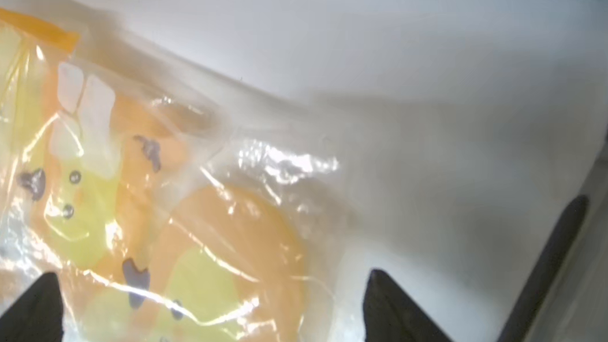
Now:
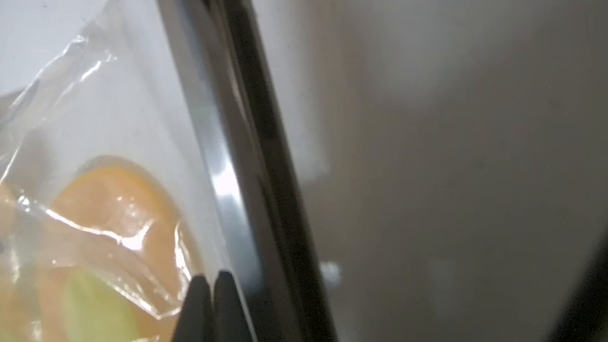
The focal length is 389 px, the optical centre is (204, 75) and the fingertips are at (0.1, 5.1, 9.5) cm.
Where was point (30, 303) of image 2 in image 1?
[155, 227]
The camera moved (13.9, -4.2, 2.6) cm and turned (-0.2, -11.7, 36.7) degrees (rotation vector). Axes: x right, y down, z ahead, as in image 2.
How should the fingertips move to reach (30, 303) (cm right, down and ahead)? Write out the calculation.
In image 1: (155, 227)
Lens distortion: small
Without the rotation = (155, 227) rotated by (0.2, 11.7, -36.7) degrees = (332, 203)
Disparity in x = 332 - 30 = 302 px
Pixels from centre = 332 - 204 = 128 px
Depth = (focal length * move right - pixels from centre * move ahead) / disparity = (389 * 13.9 - 128 * 2.6) / 302 = (5407.1 - 332.8) / 302 = 5074.3 / 302 = 16.8 cm
Right of the camera ~ -7.6 cm
Down from the camera ~ 9.2 cm
From the fingertips = (right, down, depth) - fingertips = (-7.6, 9.2, 16.8) - (0.1, 5.1, 9.5) = (-7.7, 4.1, 7.3) cm
Would closing now pinch that exact spot? no
